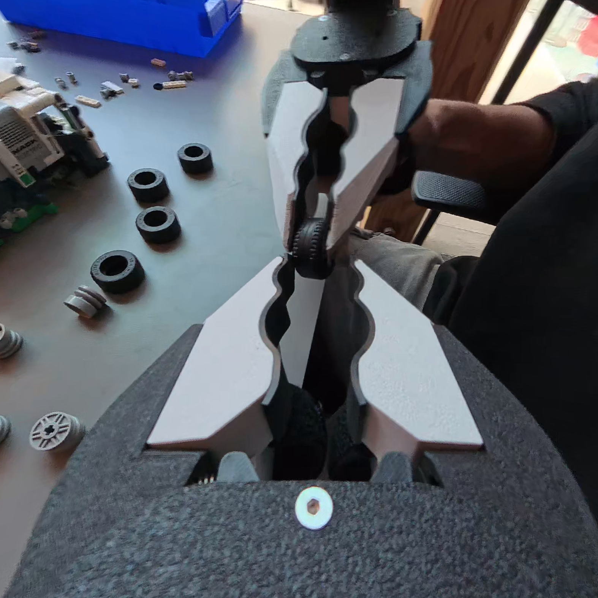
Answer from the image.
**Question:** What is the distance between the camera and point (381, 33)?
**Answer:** approximately 6 inches

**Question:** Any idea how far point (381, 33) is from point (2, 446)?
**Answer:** approximately 12 inches

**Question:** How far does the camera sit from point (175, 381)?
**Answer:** approximately 3 inches

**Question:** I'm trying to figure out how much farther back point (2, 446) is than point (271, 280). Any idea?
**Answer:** approximately 2 inches

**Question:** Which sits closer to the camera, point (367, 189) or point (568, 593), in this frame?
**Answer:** point (568, 593)

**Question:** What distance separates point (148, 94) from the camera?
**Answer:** approximately 14 inches

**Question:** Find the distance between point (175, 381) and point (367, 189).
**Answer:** approximately 4 inches

